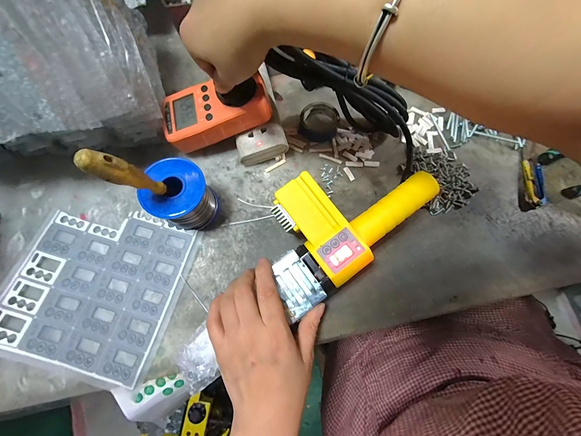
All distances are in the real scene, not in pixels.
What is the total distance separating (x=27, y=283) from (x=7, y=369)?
8.4 cm

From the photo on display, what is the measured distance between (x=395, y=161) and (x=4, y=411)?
502mm

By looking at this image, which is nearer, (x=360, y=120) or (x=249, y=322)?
(x=249, y=322)

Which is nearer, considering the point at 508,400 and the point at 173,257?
the point at 508,400

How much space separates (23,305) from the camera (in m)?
0.269

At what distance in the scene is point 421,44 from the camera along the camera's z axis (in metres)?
0.133

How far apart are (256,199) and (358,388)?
32.3cm

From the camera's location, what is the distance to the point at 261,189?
0.322 m

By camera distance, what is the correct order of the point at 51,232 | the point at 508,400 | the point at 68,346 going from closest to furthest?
the point at 508,400
the point at 68,346
the point at 51,232

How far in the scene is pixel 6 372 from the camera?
253mm

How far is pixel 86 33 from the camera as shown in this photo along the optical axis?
21.9 cm

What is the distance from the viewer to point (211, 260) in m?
0.294

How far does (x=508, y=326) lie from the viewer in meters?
0.394

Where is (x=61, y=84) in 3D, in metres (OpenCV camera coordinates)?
(-0.181, -0.106, 0.199)

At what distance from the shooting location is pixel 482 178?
1.087ft

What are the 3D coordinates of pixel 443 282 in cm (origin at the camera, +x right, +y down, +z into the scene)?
(17.9, 7.6, 29.3)

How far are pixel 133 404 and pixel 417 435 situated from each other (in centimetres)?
27.0

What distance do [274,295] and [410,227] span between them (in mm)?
190

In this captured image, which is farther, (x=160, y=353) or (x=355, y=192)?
(x=355, y=192)

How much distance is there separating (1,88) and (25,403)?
0.946 ft

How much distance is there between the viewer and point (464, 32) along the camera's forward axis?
124mm

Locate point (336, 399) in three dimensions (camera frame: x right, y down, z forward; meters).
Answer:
(0.072, 0.287, 0.398)

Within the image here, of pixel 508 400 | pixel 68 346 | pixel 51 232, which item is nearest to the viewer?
pixel 508 400
